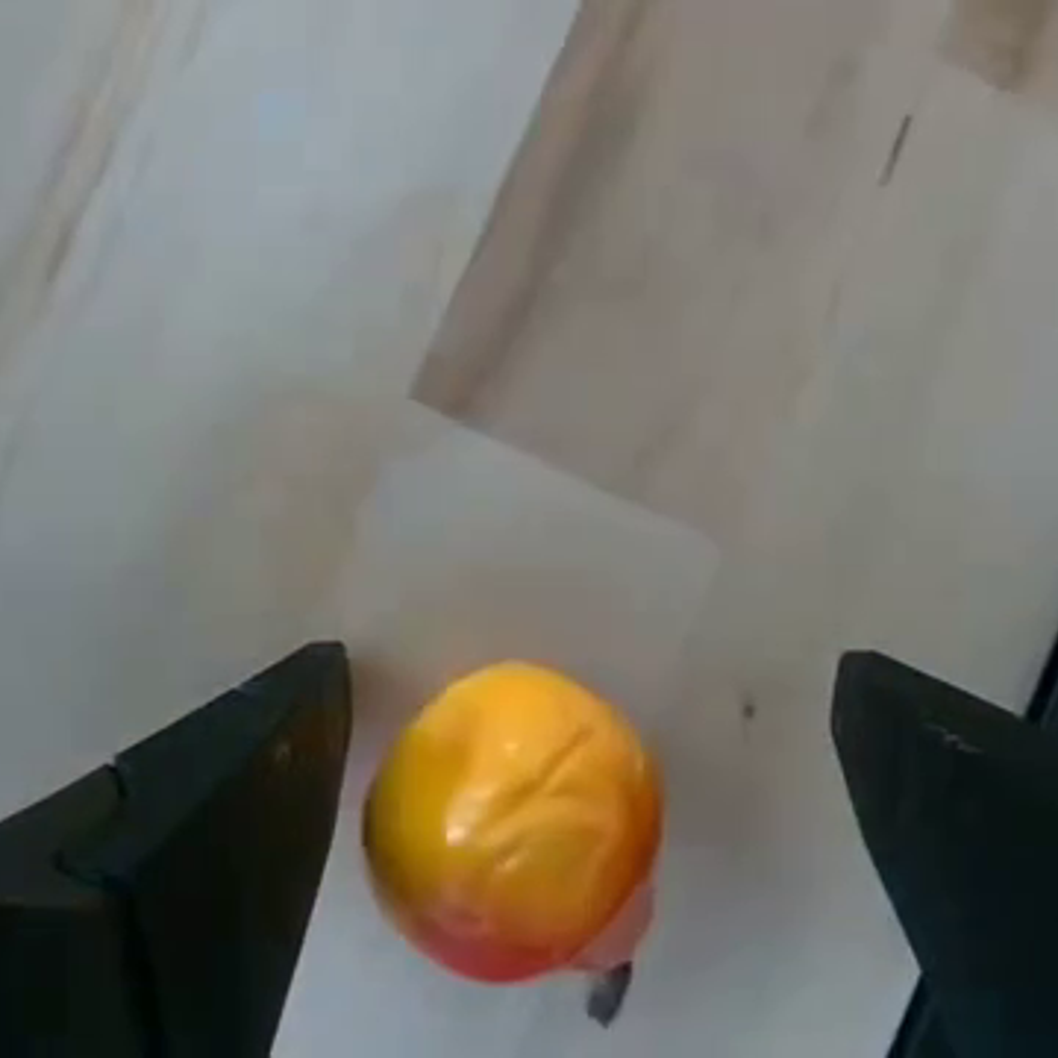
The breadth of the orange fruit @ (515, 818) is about three centimetres.
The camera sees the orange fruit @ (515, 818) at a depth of nine centimetres.
